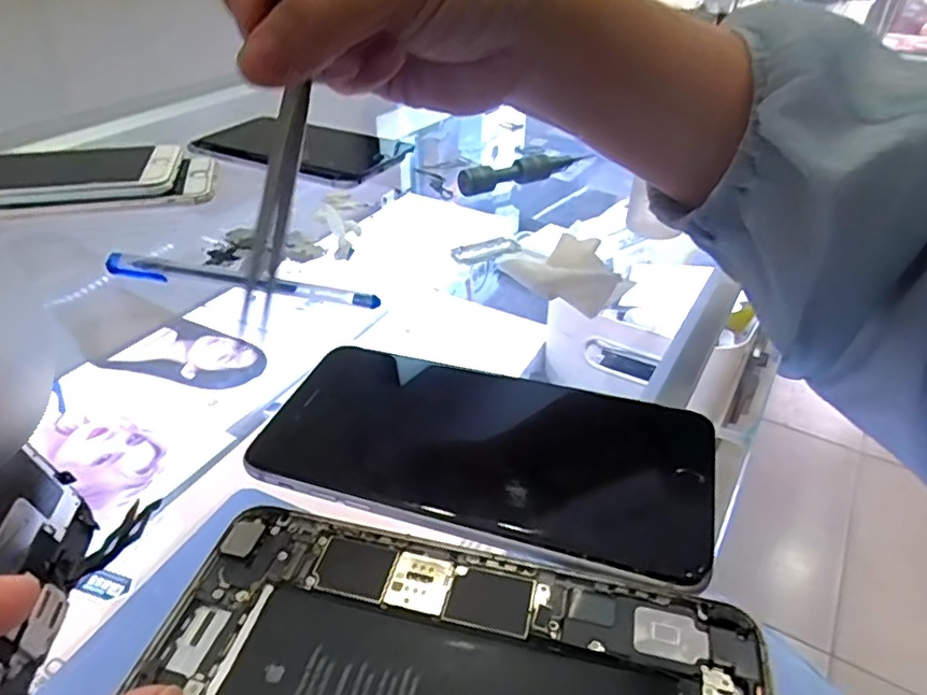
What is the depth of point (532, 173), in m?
0.425
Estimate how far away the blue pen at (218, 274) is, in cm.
32.1
